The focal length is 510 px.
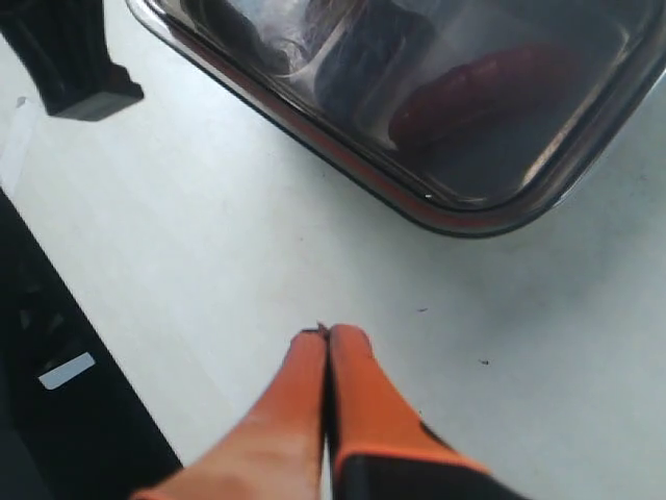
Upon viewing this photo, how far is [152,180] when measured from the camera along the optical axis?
0.328 metres

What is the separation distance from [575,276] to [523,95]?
3.75 inches

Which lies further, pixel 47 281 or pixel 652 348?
pixel 47 281

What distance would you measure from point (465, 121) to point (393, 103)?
0.043 metres

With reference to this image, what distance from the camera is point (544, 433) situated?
0.820ft

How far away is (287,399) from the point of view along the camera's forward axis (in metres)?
0.084

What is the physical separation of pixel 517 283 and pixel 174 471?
8.87 inches

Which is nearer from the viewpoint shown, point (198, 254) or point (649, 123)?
point (649, 123)

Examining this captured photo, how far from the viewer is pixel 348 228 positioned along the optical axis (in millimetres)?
289

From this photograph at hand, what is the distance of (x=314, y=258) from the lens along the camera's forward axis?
0.960ft

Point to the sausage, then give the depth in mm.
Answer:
(483,90), 257 mm

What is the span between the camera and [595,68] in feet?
0.864

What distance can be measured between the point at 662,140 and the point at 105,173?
0.321 meters

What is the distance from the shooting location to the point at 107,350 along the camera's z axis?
325 millimetres

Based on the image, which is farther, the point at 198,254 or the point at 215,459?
the point at 198,254

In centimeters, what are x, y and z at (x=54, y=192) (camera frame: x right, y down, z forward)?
(-18.6, -2.4, 34.9)

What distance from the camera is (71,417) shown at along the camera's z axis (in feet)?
1.474

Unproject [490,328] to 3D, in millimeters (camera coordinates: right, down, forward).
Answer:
(81, 51, 262)
